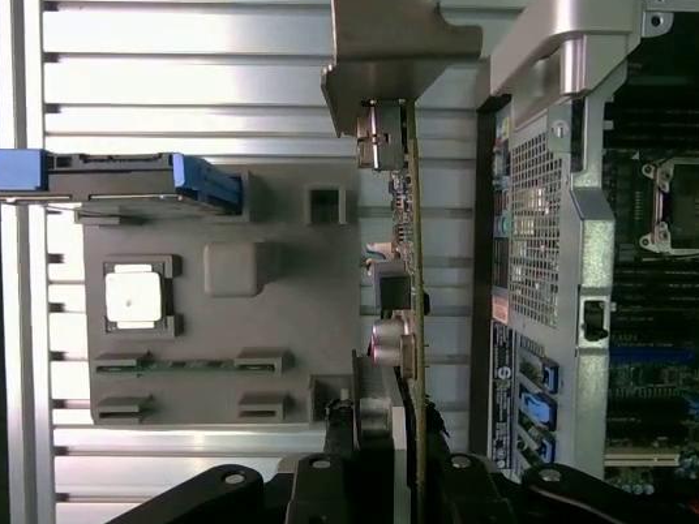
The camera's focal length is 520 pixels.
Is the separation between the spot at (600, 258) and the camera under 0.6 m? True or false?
true
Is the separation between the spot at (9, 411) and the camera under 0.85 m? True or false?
true
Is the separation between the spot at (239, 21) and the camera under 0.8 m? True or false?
true
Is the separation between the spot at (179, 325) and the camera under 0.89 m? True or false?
true
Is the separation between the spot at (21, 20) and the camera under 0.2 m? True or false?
false
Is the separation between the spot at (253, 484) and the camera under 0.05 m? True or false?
false
